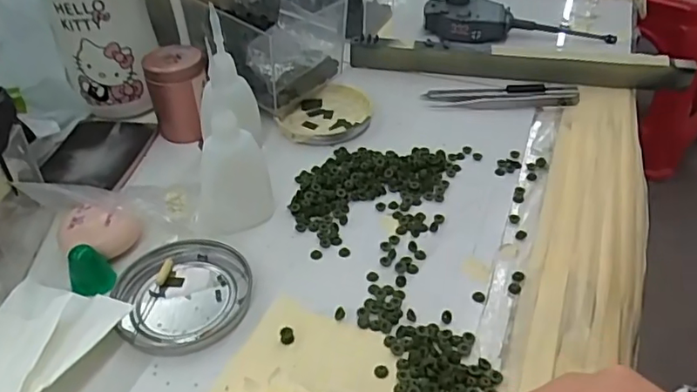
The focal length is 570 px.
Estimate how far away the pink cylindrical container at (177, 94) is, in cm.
45.3
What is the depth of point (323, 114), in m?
0.471
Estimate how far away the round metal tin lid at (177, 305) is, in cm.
33.5
